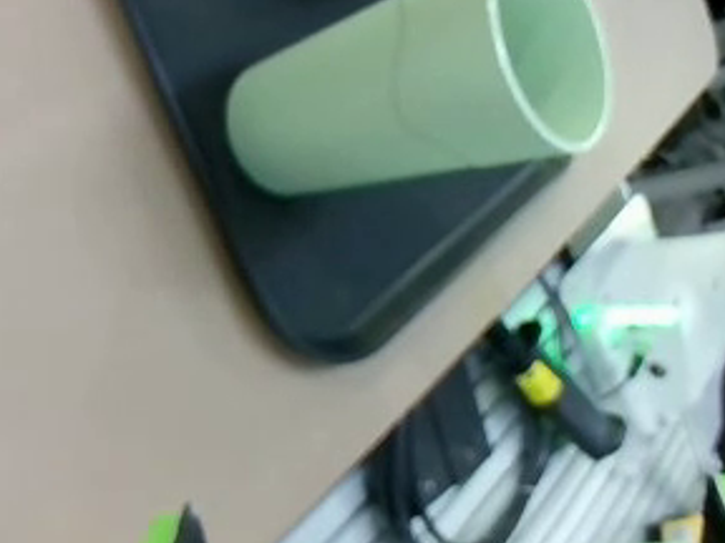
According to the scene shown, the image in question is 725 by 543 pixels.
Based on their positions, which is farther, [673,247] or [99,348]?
[673,247]

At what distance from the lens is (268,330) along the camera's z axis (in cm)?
42.6

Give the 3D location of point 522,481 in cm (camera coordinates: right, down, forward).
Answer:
(14.4, 19.3, 81.5)

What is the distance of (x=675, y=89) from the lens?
2.727 feet

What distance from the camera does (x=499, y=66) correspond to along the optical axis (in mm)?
304

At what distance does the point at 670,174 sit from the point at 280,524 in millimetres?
2357

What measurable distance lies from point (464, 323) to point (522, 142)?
21.9 cm

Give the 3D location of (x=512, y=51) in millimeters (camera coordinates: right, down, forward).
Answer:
(65, -94, 384)

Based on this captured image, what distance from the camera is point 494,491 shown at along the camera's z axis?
0.787 meters

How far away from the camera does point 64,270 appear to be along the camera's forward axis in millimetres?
351

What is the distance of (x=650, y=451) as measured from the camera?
1.011m

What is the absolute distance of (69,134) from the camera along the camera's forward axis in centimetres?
35.6

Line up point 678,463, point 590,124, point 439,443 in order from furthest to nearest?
point 678,463 → point 439,443 → point 590,124

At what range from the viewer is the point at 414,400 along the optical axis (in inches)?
19.43

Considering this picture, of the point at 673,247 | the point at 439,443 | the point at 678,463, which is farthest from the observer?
the point at 678,463

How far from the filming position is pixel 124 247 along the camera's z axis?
1.221 feet

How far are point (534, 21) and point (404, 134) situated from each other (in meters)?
0.079

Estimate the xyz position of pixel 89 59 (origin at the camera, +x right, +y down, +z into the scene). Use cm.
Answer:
(-11.5, -8.7, 36.7)

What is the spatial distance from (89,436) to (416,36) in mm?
200

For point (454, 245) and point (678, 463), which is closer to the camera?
point (454, 245)

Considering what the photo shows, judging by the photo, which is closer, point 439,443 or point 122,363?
point 122,363

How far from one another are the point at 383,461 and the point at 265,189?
314 millimetres

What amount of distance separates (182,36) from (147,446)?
183mm
